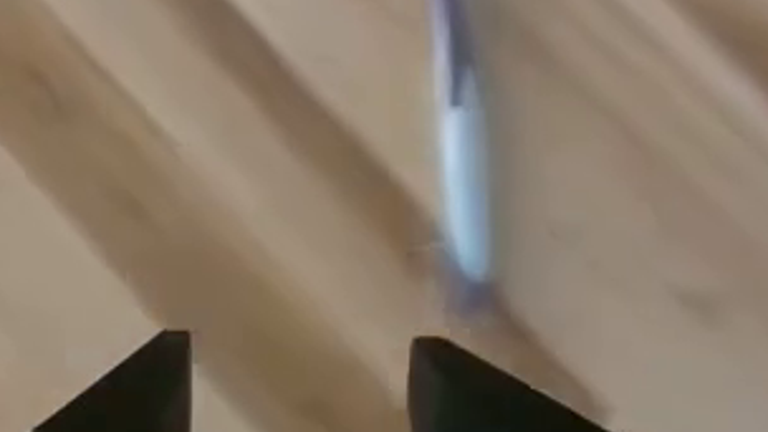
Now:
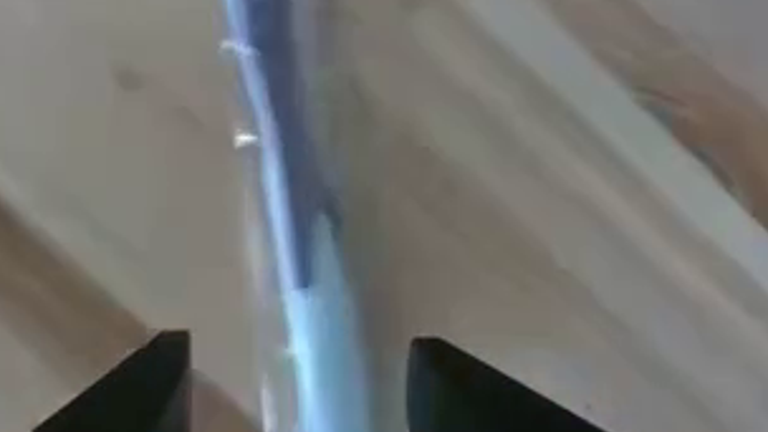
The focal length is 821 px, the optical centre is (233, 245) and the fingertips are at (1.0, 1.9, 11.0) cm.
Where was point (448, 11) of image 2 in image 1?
out of view
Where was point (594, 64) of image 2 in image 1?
out of view
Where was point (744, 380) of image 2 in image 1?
[752, 199]
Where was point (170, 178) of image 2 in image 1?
[381, 47]
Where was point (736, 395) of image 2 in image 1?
[746, 209]
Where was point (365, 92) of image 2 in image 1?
[502, 4]
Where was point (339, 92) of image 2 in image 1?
[487, 4]
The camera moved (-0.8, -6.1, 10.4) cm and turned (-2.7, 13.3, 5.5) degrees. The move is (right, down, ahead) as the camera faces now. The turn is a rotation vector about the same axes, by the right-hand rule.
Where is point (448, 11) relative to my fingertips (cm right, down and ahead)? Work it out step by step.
Same point in image 1: out of view, so can't triangulate
Estimated depth ≈ 14.3 cm
Right of the camera = (x - centre x) · depth / focal length = (448 - 233) · 14.3 / 821 = 3.7 cm
Down from the camera = (y - centre y) · depth / focal length = (11 - 245) · 14.3 / 821 = -4.1 cm
From the fingertips = (right, down, depth) - fingertips = (3.7, -4.1, 14.3) - (1.0, 1.9, 11.0) = (2.7, -6.0, 3.3) cm
Between the fingers? no
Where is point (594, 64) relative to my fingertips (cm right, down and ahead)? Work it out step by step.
Same point in image 1: out of view, so can't triangulate
Estimated depth ≈ 14.4 cm
Right of the camera = (x - centre x) · depth / focal length = (594 - 233) · 14.4 / 821 = 6.3 cm
Down from the camera = (y - centre y) · depth / focal length = (64 - 245) · 14.4 / 821 = -3.2 cm
From the fingertips = (right, down, depth) - fingertips = (6.3, -3.2, 14.4) - (1.0, 1.9, 11.0) = (5.3, -5.1, 3.4) cm
Between the fingers? no
